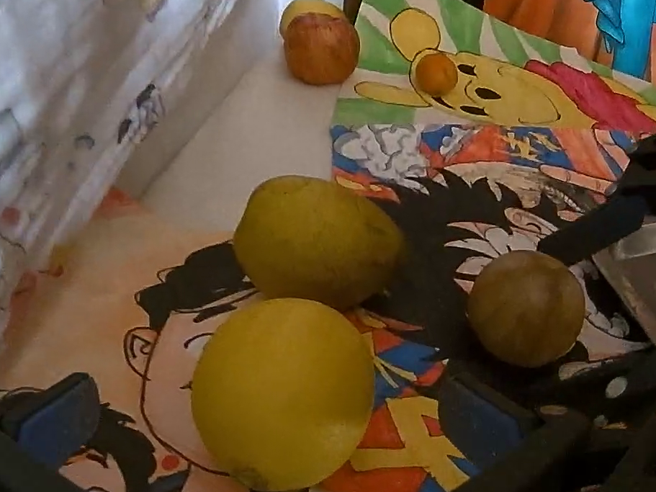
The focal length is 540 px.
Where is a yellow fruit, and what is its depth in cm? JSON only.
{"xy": [312, 9], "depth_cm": 45.1}
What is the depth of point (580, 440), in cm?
8.2
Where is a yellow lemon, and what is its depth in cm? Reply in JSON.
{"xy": [283, 394], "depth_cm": 14.1}
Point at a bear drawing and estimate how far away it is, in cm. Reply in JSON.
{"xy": [517, 88], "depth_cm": 45.3}
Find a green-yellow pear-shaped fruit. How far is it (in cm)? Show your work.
Position in the image: (315, 243)
Edges: (236, 228), (401, 257)
Apparent size = sqrt((401 - 236)^2 + (257 - 228)^2) = 168 px
True size: about 6.7 cm
Depth = focal length * true size / apparent size = 540 * 6.7 / 168 = 21.5 cm
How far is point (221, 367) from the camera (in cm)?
14.8
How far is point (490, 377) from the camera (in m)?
0.199
